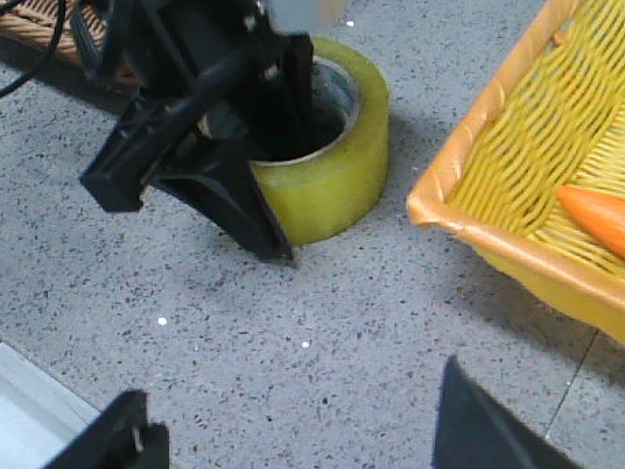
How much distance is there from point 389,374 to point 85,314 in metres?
0.155

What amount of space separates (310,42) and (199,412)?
185 millimetres

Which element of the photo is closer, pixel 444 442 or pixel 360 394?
pixel 444 442

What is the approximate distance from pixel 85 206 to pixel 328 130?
144 mm

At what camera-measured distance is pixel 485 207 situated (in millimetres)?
292

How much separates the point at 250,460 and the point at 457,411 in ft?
0.670

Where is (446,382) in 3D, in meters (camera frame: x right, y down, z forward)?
(0.022, 0.025, 0.114)

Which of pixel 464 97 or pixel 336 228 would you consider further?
pixel 464 97

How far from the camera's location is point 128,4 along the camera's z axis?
23.8 centimetres

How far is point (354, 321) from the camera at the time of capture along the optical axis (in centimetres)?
32.3

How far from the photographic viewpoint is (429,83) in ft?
1.357

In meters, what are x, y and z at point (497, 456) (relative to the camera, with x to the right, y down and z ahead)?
(0.024, 0.028, 0.087)

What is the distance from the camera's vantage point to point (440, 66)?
42.2 centimetres

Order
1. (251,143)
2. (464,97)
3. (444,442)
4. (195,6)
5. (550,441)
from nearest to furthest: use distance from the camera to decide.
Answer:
(444,442)
(195,6)
(550,441)
(251,143)
(464,97)

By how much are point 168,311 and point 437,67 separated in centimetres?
22.3

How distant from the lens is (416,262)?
33.9 cm

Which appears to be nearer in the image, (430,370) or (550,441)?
(550,441)

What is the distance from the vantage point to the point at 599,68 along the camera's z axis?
36.4 cm

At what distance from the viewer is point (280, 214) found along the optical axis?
0.330 meters

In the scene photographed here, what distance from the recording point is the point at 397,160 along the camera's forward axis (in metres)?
0.381

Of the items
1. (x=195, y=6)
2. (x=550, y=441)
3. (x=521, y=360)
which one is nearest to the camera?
(x=195, y=6)

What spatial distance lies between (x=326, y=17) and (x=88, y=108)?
239mm

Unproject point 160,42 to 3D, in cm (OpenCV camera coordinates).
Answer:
(-5.9, -7.4, 26.0)
